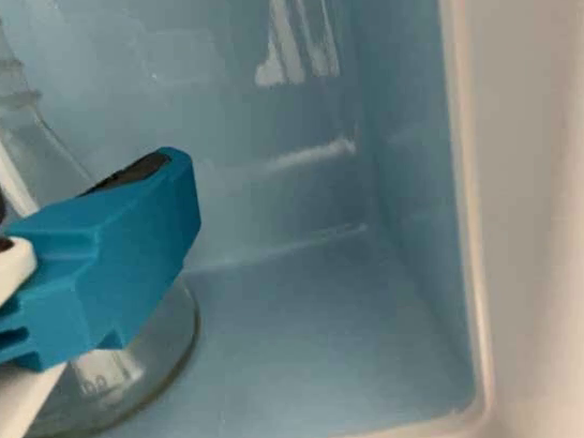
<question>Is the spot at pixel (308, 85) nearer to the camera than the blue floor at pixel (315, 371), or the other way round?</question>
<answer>Should be the blue floor at pixel (315, 371).</answer>
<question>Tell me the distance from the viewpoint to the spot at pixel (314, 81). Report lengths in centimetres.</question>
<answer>I'd say 21.8cm.</answer>
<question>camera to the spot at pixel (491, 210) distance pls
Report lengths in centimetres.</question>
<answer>I'd estimate 10.5cm.</answer>
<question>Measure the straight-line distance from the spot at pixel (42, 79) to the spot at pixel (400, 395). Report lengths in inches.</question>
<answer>approx 7.8in</answer>
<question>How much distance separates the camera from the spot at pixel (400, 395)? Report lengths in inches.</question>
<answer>Estimated at 5.7in.</answer>
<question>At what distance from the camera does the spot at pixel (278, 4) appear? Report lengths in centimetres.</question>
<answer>It's roughly 20.5cm from the lens.</answer>
